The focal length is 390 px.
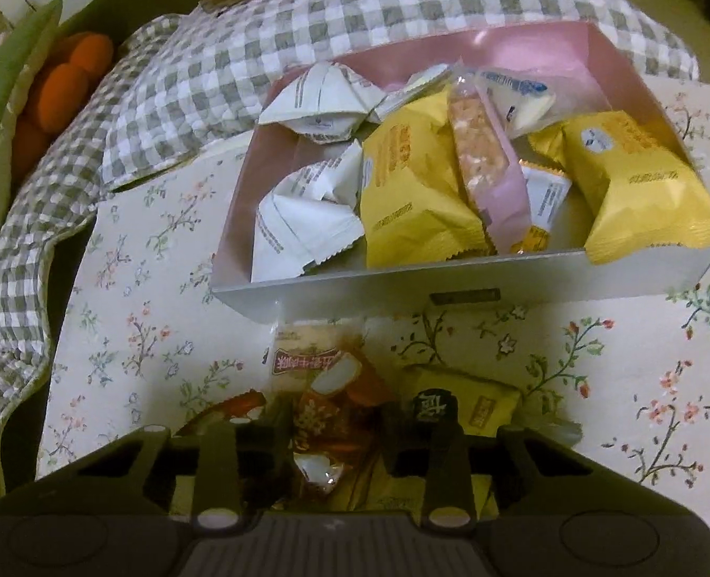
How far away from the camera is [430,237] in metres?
0.17

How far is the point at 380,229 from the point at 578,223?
107 millimetres

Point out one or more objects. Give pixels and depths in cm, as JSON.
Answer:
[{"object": "red packet", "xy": [331, 428], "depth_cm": 12.7}]

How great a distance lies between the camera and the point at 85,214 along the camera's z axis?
1.164ft

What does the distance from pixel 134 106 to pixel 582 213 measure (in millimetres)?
405

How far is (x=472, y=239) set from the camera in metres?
0.16

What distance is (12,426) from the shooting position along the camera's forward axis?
23.7cm

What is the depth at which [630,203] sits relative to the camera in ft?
0.40

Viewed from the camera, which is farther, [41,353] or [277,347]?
[41,353]

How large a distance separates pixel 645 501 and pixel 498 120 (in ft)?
0.56

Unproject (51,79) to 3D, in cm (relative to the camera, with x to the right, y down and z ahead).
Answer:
(-43.8, -32.1, 38.5)

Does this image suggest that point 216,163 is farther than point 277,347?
Yes

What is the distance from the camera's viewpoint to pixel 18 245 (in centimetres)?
30.7

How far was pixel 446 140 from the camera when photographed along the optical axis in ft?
0.62

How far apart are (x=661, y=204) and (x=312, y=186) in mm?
170

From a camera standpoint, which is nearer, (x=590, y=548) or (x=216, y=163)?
(x=590, y=548)

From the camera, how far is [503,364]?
0.17 m

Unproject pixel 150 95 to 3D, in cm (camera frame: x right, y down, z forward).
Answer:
(-20.1, -19.8, 32.1)
